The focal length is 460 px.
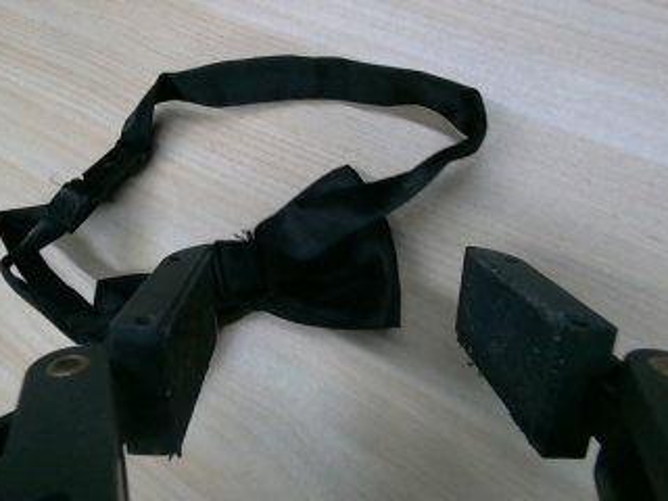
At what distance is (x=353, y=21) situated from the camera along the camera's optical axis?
0.469 ft

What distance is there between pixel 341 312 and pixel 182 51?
0.350ft

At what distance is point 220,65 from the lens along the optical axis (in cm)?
14.8

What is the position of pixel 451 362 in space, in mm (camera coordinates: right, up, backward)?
(32, -31, -129)

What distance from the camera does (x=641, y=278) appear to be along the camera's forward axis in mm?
121

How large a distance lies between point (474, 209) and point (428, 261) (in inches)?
0.76

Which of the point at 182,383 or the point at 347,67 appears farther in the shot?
the point at 347,67

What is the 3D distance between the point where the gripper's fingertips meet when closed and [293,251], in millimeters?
21

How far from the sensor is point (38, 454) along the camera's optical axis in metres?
0.05

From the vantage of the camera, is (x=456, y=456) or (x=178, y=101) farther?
(x=178, y=101)

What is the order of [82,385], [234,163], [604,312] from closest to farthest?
1. [82,385]
2. [604,312]
3. [234,163]

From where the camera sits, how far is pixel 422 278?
5.22 inches

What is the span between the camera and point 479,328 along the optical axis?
0.308ft

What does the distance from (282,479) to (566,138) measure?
0.13 metres

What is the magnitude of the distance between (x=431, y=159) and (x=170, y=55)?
101mm

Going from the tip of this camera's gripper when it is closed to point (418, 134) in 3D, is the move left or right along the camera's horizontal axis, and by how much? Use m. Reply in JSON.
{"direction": "right", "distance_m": 0.025}

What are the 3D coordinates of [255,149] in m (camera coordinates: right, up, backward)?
(-0.026, 0.033, -0.146)

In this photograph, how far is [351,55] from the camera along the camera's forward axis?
14.2 cm

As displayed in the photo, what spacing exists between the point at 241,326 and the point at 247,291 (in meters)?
0.02

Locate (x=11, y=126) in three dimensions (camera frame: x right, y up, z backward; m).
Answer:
(-0.129, 0.050, -0.170)

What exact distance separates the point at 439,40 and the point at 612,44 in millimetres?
45

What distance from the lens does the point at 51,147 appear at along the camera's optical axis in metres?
0.16

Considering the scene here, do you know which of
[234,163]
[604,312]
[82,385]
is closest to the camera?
[82,385]

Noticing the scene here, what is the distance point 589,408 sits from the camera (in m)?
0.07

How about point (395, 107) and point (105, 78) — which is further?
point (105, 78)

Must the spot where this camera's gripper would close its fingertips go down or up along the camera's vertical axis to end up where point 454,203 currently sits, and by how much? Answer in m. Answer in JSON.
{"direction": "up", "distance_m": 0.020}

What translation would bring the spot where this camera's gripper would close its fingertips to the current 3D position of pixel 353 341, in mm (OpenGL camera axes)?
(6, -20, -22)
